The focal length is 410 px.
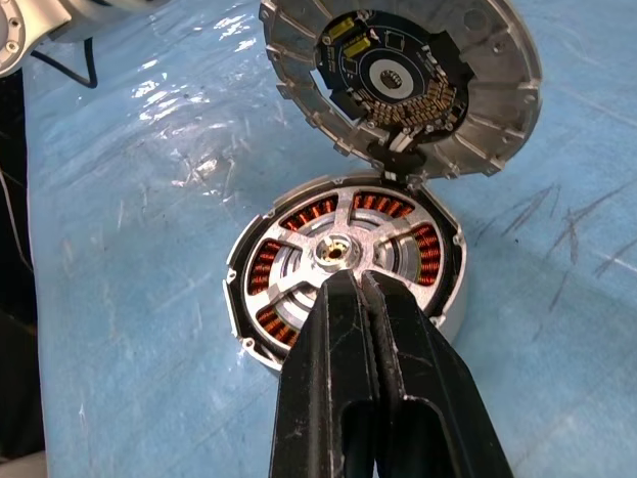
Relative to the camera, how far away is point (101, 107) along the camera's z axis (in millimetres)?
448

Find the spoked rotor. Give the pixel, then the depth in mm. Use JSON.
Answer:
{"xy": [343, 253], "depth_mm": 145}

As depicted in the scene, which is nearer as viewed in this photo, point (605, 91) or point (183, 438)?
point (183, 438)

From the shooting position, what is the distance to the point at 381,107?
141 mm

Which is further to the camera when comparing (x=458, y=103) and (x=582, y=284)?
(x=582, y=284)

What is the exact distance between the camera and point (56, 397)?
0.200 m

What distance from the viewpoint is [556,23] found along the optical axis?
273mm

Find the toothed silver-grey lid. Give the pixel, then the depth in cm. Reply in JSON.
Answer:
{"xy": [399, 78], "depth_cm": 12.9}

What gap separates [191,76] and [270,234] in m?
0.327

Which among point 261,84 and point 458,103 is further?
point 261,84

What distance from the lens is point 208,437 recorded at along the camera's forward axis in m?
0.162

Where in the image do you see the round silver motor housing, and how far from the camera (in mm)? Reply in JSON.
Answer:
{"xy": [365, 237], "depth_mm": 147}

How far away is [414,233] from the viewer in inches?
5.67

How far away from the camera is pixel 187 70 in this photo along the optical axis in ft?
1.431

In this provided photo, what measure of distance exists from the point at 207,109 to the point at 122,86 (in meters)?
0.183

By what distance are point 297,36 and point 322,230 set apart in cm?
6.9

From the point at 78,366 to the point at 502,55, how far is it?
0.232 metres

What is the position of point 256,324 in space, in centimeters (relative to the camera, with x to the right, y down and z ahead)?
(-2.2, 3.1, 14.6)

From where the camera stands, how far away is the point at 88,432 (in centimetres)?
18.1

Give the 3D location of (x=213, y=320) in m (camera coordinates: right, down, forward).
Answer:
(-0.052, 0.041, 0.200)
